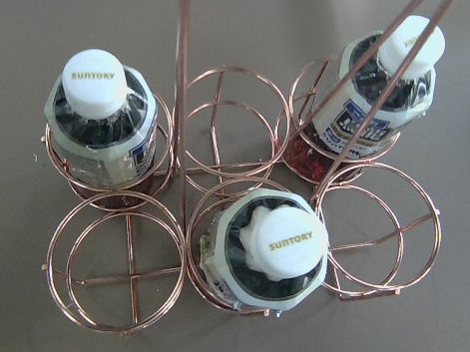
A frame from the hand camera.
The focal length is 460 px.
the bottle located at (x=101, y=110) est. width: 0.06 m
